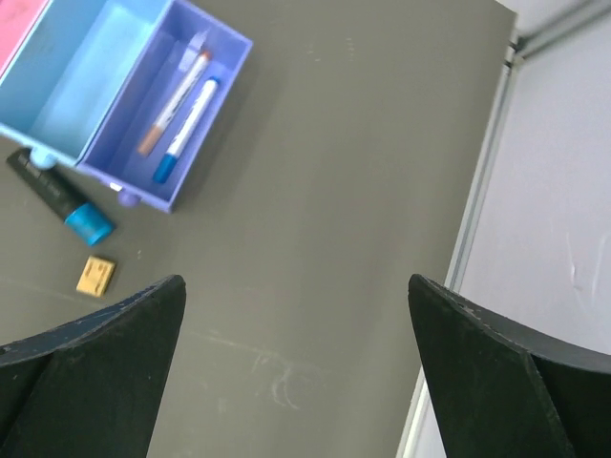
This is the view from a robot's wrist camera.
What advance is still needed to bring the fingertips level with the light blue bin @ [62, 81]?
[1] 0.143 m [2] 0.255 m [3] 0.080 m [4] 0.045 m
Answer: [2] 0.255 m
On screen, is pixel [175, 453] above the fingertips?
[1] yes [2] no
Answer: [2] no
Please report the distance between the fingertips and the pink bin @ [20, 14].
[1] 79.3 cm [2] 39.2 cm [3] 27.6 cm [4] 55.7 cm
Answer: [2] 39.2 cm
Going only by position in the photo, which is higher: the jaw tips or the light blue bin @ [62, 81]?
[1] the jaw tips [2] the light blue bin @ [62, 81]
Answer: [2] the light blue bin @ [62, 81]
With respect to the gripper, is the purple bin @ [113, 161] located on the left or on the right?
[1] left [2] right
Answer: [1] left
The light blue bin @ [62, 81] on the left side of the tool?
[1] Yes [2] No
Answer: [1] Yes
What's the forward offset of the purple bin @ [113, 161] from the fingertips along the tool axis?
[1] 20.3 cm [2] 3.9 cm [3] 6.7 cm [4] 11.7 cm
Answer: [1] 20.3 cm
